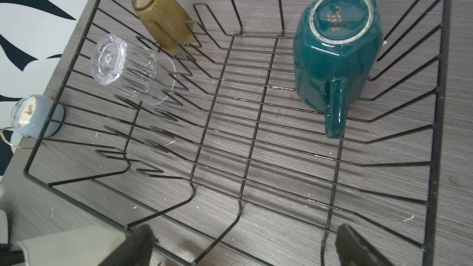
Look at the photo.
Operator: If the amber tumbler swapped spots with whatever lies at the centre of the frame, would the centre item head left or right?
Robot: left
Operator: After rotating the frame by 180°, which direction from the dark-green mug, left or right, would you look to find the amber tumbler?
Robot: right
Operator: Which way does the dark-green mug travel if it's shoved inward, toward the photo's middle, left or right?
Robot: left
